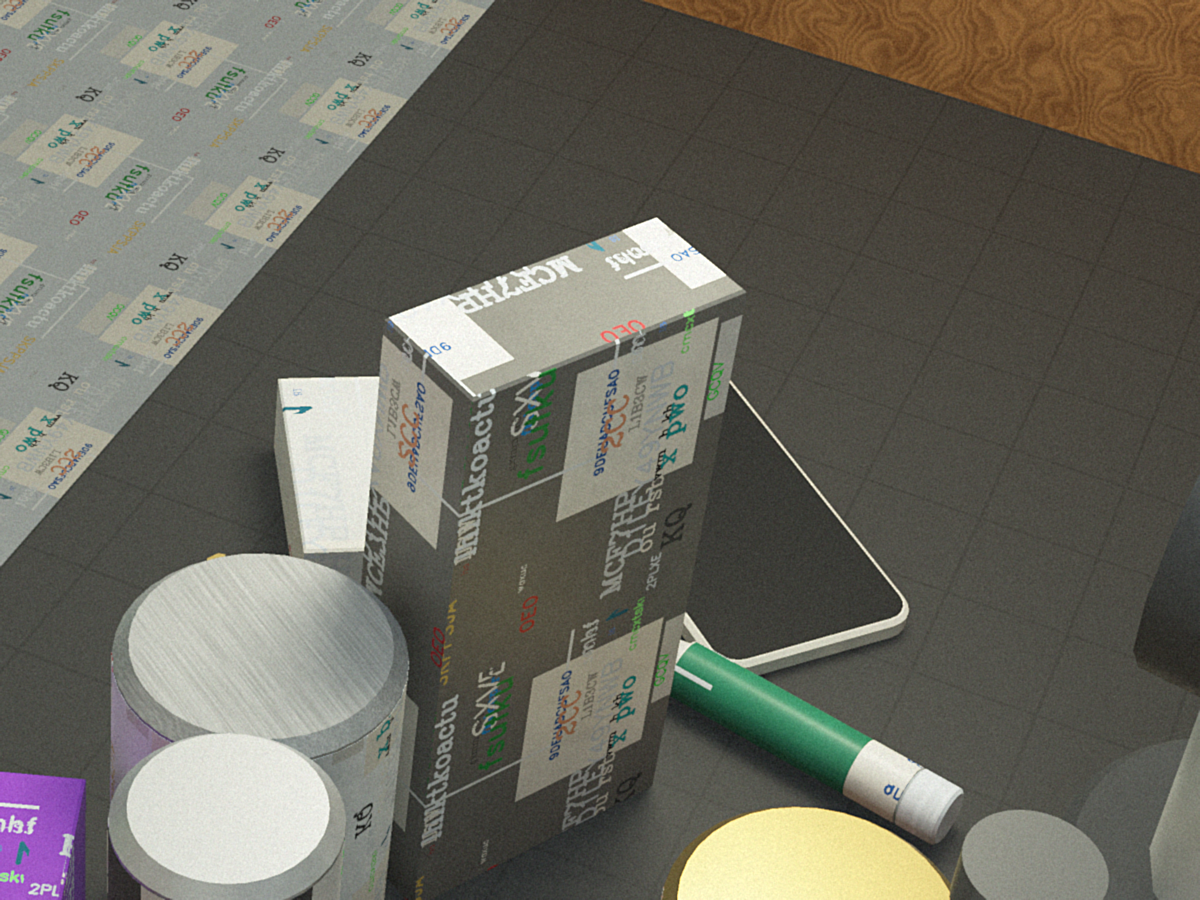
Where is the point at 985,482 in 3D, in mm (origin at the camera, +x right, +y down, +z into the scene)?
(131, 11, 963)

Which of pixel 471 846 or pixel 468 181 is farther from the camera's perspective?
pixel 468 181

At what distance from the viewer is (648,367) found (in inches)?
27.93

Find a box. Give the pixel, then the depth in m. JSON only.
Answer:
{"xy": [542, 537], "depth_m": 0.723}

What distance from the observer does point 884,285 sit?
1.043 metres

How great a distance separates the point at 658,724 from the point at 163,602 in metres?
0.169

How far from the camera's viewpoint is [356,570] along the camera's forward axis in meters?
0.861

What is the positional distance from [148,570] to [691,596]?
0.170 m

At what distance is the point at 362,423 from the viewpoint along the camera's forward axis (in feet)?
2.953

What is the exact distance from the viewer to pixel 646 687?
0.800 m

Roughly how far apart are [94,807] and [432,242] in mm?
298

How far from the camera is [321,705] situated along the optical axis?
0.693m

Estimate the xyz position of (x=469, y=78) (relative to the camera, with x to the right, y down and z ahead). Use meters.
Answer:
(-0.051, -0.147, 1.115)

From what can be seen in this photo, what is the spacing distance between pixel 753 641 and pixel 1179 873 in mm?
165

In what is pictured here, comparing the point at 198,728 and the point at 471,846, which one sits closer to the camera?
the point at 198,728

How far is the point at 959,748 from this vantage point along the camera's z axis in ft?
2.834

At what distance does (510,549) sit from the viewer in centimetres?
71.7

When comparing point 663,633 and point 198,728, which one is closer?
point 198,728
